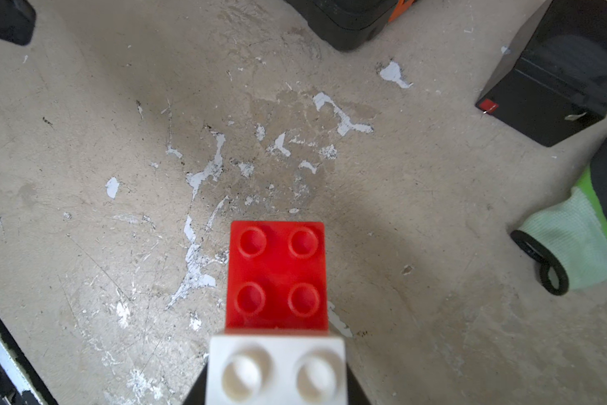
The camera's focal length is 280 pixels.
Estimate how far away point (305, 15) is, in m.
0.265
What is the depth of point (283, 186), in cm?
24.3
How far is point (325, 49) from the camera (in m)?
0.274
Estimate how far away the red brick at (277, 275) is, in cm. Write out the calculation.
Actual size ≈ 3.1 cm
Edges: (228, 275), (326, 276)
Size in pixels = √((326 - 228)² + (276 - 275)²) = 98 px
Depth = focal length · actual size / size in pixels = 280 · 3.1 / 98 = 8.9 cm
